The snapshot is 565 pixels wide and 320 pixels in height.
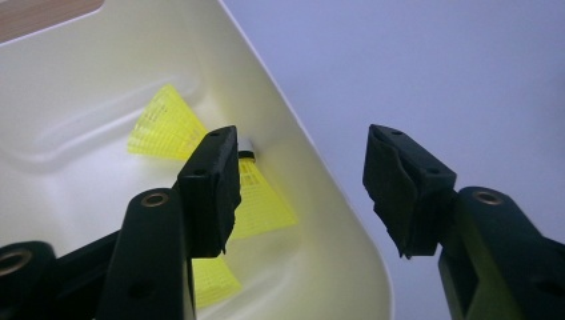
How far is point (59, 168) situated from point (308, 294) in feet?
0.779

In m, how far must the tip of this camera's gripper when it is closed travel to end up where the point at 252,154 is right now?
0.119

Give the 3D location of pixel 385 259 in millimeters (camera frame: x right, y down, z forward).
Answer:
(91, 88, 255)

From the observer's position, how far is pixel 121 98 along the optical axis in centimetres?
26.9

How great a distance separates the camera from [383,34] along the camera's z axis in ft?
1.100

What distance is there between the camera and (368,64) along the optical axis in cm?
31.9

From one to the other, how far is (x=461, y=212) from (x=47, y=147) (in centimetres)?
30.8

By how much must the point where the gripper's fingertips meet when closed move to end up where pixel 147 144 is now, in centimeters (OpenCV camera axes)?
(-10.7, -0.7, 11.1)

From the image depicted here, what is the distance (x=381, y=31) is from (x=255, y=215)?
0.868ft

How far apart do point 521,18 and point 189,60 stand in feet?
1.354

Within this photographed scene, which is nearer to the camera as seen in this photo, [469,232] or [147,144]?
[469,232]

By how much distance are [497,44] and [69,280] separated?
452mm

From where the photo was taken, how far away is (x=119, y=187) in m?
0.249

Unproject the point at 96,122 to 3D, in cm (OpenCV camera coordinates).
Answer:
(-17.0, -3.5, 26.3)

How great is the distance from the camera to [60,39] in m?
0.205

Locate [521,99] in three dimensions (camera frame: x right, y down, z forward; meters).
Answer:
(0.271, -0.069, 0.326)

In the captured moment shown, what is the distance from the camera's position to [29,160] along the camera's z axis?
244 millimetres

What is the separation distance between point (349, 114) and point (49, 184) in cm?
28.0

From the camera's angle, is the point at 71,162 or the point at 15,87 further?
the point at 71,162

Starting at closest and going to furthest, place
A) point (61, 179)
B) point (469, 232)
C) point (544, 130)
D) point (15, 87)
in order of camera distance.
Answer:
1. point (469, 232)
2. point (15, 87)
3. point (61, 179)
4. point (544, 130)

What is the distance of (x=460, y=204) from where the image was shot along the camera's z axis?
0.072m

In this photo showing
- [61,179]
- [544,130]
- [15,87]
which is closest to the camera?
[15,87]

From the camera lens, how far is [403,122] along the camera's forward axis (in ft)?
0.987

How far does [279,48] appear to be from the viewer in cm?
31.4

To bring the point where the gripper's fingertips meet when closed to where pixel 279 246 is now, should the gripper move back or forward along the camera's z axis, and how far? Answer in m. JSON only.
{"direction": "forward", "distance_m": 0.140}

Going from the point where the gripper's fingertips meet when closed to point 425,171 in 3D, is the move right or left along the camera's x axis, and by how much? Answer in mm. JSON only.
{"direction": "right", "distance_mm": 34}

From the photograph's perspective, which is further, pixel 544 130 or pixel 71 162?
pixel 544 130
